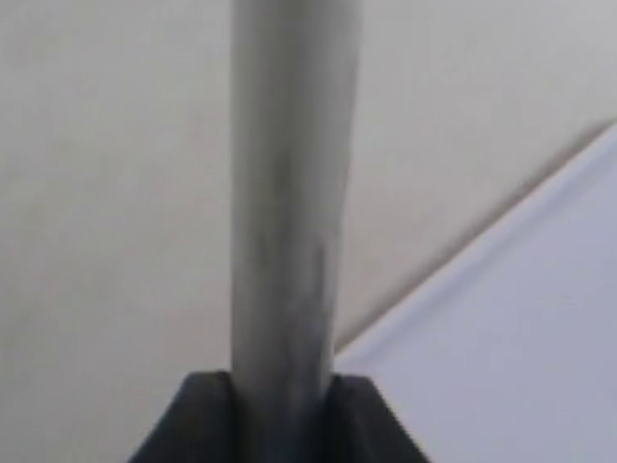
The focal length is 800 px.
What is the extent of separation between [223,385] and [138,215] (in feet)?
0.607

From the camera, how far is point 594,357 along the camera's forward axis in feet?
1.124

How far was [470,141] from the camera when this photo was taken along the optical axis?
327mm

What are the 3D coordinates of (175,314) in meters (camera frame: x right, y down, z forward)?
(-0.048, 0.030, 0.291)

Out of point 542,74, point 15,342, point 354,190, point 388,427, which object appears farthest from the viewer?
point 542,74

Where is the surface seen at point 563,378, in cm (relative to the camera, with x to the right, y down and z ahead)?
(10.5, 6.0, 33.8)

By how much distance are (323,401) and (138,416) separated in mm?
193

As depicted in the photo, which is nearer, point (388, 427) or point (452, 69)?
point (388, 427)

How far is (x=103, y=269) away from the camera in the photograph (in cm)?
28.3

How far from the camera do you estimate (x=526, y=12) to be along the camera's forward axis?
335 millimetres

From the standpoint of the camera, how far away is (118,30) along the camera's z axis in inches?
11.22

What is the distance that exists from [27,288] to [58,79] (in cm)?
7.4

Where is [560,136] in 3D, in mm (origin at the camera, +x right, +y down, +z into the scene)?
(105, -40, 340)

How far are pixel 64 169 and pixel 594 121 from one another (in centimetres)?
21.7

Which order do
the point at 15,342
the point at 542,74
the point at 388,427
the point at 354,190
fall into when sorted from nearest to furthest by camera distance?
the point at 388,427 < the point at 15,342 < the point at 354,190 < the point at 542,74

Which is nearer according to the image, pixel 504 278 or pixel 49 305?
pixel 49 305

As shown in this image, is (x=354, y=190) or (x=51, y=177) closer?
(x=51, y=177)

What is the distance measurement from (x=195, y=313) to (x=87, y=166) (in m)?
0.066

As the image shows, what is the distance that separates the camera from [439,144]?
32.3 centimetres

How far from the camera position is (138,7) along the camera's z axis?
28.7cm

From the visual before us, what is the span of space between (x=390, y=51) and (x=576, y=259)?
0.116 metres

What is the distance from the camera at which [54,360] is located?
0.278 metres

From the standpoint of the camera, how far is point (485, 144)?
1.080ft
